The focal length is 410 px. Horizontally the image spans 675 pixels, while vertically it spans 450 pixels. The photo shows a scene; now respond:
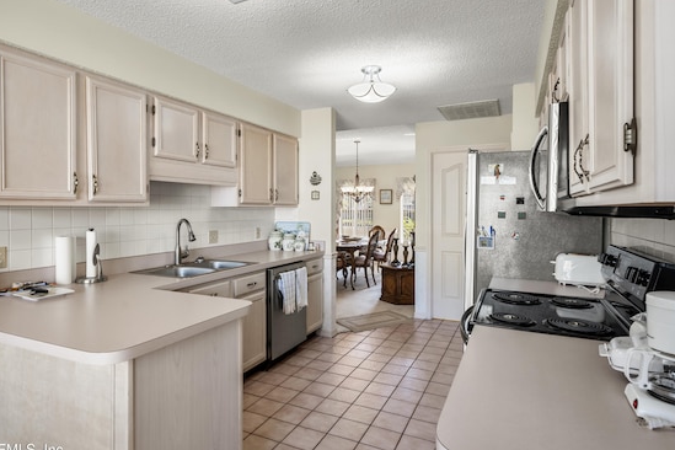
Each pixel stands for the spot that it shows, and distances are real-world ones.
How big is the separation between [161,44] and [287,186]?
177 centimetres

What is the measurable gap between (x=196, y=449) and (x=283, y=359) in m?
1.86

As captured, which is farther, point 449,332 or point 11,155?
point 449,332

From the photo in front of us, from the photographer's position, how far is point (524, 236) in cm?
247

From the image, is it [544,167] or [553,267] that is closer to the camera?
[544,167]

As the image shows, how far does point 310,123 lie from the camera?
4.09 metres

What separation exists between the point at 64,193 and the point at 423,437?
229 cm

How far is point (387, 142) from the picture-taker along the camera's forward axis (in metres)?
6.43

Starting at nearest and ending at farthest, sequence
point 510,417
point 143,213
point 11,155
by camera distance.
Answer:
point 510,417
point 11,155
point 143,213

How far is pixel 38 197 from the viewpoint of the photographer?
1.87 m

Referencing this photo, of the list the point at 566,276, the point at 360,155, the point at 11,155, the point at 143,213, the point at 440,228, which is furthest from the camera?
the point at 360,155

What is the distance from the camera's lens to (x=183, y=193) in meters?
3.13

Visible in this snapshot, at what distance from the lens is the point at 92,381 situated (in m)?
1.33

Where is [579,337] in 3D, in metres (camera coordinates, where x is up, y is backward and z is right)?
(-0.38, -1.42, 0.81)

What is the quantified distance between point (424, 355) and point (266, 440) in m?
1.75

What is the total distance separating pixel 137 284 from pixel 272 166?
69.9 inches

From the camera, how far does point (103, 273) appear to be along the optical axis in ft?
8.17

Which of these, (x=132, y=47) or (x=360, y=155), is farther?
(x=360, y=155)

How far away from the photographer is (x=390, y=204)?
9.24 metres

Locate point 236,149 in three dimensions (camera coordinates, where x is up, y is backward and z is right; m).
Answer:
(0.61, -3.24, -0.82)

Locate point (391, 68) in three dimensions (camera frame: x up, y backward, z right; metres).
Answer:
(1.13, -2.90, 0.39)

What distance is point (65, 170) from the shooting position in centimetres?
199

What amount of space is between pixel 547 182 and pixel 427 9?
1.20 metres
